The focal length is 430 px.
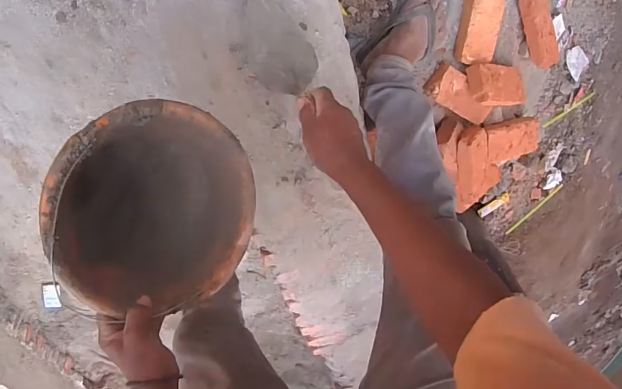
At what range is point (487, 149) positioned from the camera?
90.6 centimetres

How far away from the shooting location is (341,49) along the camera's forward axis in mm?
629

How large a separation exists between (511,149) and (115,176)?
84.8 cm

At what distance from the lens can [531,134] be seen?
925mm

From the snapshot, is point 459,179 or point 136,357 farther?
point 459,179

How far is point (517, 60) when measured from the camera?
0.872 metres

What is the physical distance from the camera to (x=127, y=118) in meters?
0.418

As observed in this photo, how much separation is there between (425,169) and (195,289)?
37.1cm

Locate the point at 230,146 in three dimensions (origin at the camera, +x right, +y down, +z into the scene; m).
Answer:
(-0.096, -0.057, 0.500)

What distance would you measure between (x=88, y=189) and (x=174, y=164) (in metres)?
0.122

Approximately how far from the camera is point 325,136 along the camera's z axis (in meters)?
0.499

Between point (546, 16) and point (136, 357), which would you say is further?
point (546, 16)

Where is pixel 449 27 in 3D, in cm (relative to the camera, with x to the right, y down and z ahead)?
(28.9, -32.4, 78.1)

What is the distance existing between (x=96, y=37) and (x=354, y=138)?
1.953ft

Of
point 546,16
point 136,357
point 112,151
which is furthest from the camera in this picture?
point 546,16

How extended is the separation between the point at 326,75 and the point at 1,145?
0.816 meters

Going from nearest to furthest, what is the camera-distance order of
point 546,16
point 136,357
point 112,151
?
point 136,357 → point 112,151 → point 546,16

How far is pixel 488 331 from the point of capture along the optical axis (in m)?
0.295

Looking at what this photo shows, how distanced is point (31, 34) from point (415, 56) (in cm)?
78.5

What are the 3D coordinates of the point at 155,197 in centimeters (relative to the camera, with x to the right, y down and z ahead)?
(-20.7, 0.7, 54.4)

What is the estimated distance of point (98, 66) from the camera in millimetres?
782

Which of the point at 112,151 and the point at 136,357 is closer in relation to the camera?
the point at 136,357

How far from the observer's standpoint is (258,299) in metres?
1.408
